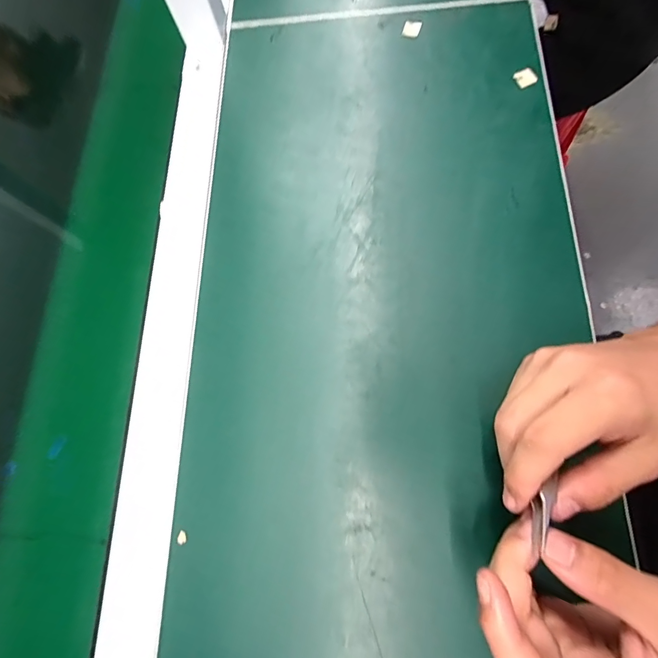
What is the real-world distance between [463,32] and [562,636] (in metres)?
0.466

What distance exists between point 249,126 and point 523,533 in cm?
38.9

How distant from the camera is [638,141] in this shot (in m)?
1.404

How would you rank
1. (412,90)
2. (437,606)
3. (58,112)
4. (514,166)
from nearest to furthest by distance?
1. (437,606)
2. (514,166)
3. (412,90)
4. (58,112)

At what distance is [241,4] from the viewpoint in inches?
16.13

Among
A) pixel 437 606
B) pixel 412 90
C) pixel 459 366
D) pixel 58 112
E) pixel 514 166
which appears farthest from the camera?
pixel 58 112

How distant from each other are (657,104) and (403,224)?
1.565m

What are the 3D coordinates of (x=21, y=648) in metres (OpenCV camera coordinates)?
(-0.208, 0.216, 0.252)

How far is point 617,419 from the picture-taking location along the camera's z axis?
0.183 metres

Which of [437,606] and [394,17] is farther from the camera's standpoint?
[394,17]

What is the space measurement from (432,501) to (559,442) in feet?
0.338

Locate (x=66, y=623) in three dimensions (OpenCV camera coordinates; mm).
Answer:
(-181, 203, 257)

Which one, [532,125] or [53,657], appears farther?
[532,125]

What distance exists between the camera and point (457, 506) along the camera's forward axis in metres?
0.252

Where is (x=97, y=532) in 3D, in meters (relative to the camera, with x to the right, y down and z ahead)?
(-0.166, 0.146, 0.268)

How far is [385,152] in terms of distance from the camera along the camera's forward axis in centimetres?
33.3

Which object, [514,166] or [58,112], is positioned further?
[58,112]

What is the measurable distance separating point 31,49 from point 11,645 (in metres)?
1.163

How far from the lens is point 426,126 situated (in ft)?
1.119

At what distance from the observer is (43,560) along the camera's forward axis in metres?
0.266

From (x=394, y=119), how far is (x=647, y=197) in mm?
1807

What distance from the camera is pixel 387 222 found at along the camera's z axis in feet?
1.028

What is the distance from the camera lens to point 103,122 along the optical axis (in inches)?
16.75
